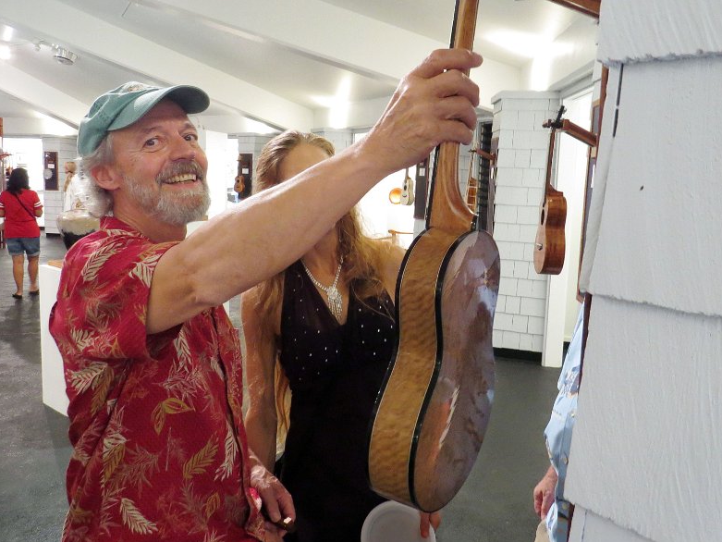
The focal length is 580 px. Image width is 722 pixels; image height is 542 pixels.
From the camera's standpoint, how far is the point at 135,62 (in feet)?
21.3

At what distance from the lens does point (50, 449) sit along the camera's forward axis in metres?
3.25

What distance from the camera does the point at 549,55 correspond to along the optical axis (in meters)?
4.36

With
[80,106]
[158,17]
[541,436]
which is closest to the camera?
[541,436]

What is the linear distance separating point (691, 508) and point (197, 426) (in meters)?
0.69

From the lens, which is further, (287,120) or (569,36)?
(287,120)

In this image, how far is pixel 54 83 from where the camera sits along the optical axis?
10.1m

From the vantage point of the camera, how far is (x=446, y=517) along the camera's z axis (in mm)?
2745

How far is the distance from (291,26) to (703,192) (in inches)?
171

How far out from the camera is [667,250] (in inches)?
19.4

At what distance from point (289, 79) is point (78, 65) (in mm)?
3594

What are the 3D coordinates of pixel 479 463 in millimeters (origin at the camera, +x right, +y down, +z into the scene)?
(659, 1073, 3240)

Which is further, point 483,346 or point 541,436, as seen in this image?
point 541,436

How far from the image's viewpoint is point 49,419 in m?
3.65

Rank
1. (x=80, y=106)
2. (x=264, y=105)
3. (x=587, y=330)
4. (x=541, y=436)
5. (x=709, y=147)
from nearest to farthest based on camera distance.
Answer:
(x=709, y=147), (x=587, y=330), (x=541, y=436), (x=264, y=105), (x=80, y=106)

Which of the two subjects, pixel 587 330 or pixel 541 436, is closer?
pixel 587 330

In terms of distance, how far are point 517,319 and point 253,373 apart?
13.7 feet

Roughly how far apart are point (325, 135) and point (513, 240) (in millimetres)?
4410

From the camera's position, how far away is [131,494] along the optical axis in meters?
0.90

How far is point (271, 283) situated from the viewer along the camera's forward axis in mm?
1370

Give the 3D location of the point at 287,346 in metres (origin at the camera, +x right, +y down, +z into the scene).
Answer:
(-0.17, 0.17, 1.33)

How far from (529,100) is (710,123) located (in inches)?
185

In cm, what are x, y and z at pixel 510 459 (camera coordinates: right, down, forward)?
(85, 107, 331)
